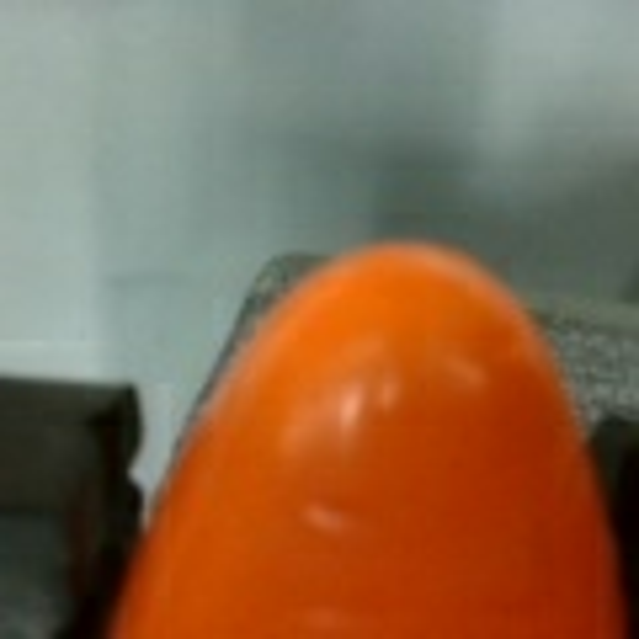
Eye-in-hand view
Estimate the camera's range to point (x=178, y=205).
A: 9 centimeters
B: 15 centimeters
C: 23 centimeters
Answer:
C: 23 centimeters
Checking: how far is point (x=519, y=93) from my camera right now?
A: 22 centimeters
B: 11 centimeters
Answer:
A: 22 centimeters
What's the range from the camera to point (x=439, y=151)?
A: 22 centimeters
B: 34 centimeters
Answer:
A: 22 centimeters
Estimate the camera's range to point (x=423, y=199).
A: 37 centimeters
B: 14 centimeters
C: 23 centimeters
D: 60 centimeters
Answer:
C: 23 centimeters
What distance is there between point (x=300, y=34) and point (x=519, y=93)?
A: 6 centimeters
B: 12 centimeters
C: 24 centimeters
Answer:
A: 6 centimeters
